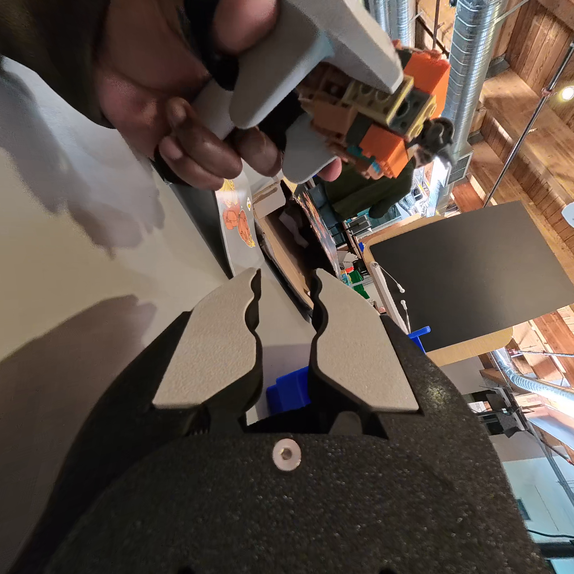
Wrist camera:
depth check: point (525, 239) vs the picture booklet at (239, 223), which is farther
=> Point (525, 239)
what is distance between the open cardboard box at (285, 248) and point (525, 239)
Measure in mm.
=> 605 mm
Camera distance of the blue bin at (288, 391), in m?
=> 0.241 m
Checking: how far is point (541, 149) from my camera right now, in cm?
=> 278.1 cm
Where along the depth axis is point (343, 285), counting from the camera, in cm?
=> 11.3 cm
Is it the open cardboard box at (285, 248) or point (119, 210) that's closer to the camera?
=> Point (119, 210)
